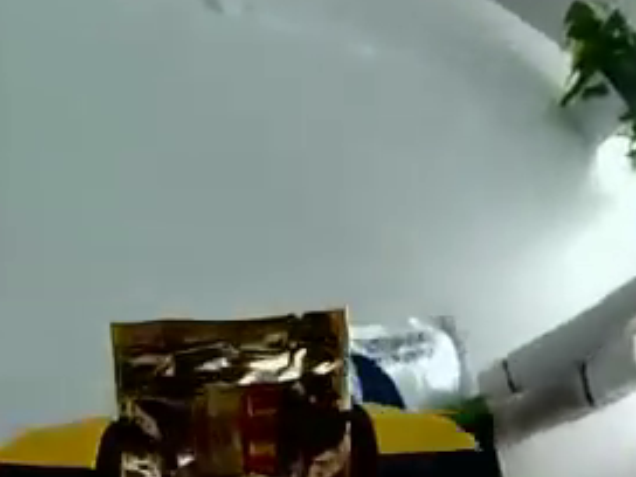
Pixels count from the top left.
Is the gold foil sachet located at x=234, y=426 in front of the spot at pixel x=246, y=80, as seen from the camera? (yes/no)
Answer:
yes
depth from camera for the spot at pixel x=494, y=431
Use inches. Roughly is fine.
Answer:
13 inches
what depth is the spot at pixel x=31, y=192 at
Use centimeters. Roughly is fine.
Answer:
23 centimeters
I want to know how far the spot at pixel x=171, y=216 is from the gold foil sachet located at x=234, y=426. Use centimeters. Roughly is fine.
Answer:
18 centimeters
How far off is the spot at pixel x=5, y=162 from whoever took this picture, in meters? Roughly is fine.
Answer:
0.23 meters
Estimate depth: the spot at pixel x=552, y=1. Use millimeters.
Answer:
2363 millimeters
